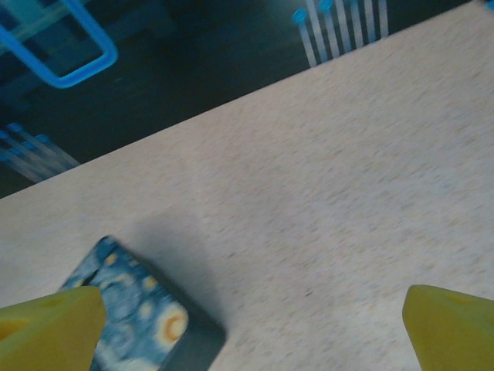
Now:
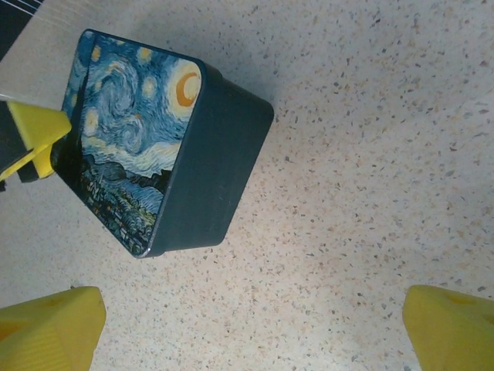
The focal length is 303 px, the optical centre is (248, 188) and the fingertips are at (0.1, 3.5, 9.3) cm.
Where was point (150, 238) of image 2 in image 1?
out of view
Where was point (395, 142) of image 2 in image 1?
out of view
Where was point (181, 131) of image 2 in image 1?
[161, 357]
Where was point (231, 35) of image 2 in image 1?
[203, 260]
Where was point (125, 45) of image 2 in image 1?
[136, 268]
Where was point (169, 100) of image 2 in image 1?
[159, 328]
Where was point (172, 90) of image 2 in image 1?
[163, 322]
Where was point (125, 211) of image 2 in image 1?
out of view
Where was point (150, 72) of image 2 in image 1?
[150, 299]
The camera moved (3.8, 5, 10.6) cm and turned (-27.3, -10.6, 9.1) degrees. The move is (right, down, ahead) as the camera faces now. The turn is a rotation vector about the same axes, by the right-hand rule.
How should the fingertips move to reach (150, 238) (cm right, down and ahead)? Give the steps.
Same point in image 1: out of view, so can't triangulate
Depth ≈ 18.7 cm
Right of the camera = (x − centre x) × depth / focal length = (150 − 248) × 18.7 / 303 = -6.0 cm
Down from the camera = (y − centre y) × depth / focal length = (238 − 188) × 18.7 / 303 = 3.1 cm
Offset = (right, down, depth) − fingertips = (-6.0, 3.1, 18.7) − (0.1, 3.5, 9.3) = (-6.1, -0.4, 9.4) cm
Between the fingers? no
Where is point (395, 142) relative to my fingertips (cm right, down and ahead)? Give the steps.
Same point in image 1: out of view, so can't triangulate
Depth ≈ 17.5 cm
Right of the camera = (x − centre x) × depth / focal length = (395 − 248) × 17.5 / 303 = 8.5 cm
Down from the camera = (y − centre y) × depth / focal length = (142 − 188) × 17.5 / 303 = -2.7 cm
Offset = (right, down, depth) − fingertips = (8.5, -2.7, 17.5) − (0.1, 3.5, 9.3) = (8.4, -6.2, 8.2) cm
Between the fingers? no
